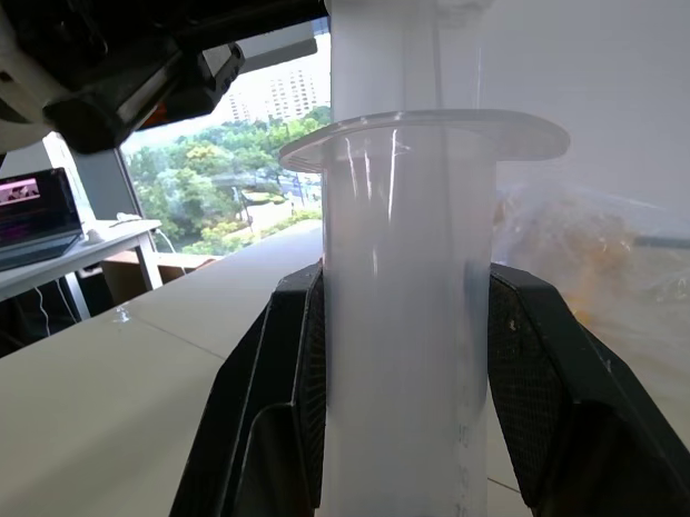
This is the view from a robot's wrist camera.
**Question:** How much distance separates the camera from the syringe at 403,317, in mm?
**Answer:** 80 mm

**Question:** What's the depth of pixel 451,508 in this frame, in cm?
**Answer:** 8.4 cm

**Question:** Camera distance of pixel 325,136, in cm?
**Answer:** 8.4 cm

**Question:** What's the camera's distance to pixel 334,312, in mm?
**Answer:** 86 mm

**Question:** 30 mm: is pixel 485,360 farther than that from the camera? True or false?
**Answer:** true

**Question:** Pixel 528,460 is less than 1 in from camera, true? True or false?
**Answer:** false

